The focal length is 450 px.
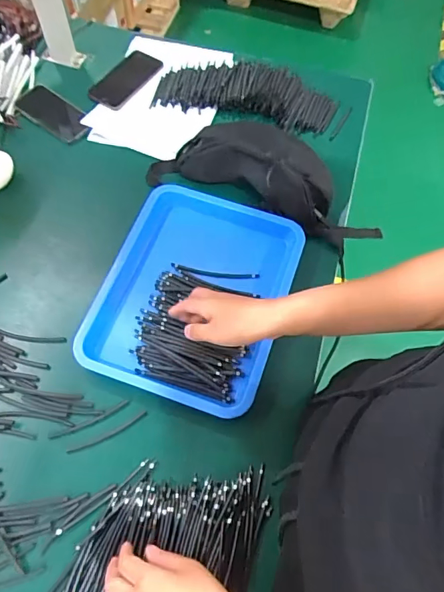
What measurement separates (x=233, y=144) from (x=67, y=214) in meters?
0.317

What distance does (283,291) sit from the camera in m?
0.708

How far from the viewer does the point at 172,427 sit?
24.13 inches

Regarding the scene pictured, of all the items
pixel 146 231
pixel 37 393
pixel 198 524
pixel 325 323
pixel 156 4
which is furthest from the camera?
pixel 156 4

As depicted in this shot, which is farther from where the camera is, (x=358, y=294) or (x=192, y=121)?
(x=192, y=121)

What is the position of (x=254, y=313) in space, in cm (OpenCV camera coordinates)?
(3.5, 1.8, 48.2)

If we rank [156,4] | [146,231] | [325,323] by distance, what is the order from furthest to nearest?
[156,4]
[146,231]
[325,323]

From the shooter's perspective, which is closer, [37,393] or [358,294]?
[358,294]

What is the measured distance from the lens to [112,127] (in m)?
0.838

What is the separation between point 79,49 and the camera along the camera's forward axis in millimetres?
935

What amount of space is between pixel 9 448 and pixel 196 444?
24.9 centimetres

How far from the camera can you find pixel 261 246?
73.8 centimetres

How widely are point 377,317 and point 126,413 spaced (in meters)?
0.358

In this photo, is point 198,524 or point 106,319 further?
point 106,319

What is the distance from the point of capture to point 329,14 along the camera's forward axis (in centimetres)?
205.5

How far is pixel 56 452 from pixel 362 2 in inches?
93.11

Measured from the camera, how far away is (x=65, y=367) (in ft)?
2.135

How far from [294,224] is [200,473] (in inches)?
15.78

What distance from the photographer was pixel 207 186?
759mm

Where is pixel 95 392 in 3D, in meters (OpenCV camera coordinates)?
(-0.177, 0.136, 0.633)

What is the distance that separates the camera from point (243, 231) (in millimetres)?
746

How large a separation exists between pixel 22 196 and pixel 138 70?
1.194 feet

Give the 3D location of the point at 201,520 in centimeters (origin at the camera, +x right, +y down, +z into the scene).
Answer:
(-2.4, 26.5, 52.9)
